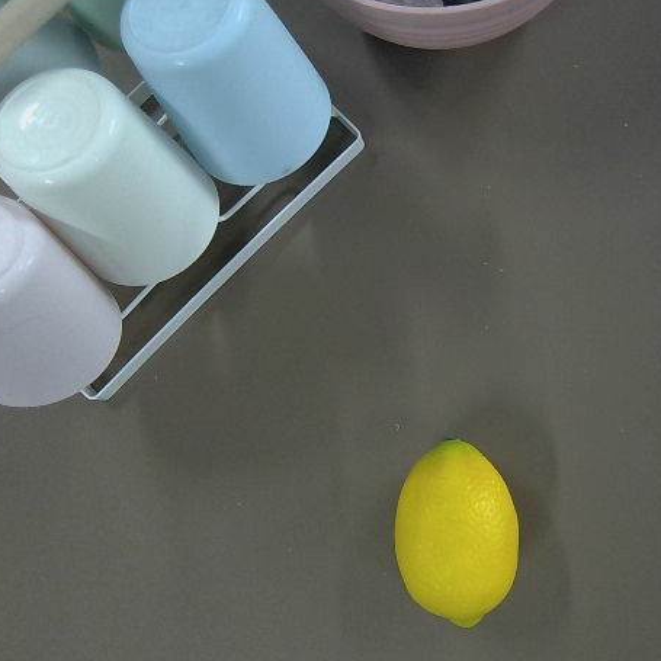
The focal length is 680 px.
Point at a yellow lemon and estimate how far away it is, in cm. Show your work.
Pixel: (458, 532)
Opposite edges: (456, 439), (456, 625)
Span in the image = 625 − 439 = 186 px
Real span ≈ 9.3 cm
Depth = focal length × real span ÷ span in the image = 680 × 9.3 ÷ 186 = 34.0 cm
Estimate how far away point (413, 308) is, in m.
0.407
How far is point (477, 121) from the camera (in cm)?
42.3
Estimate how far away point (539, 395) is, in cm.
39.3
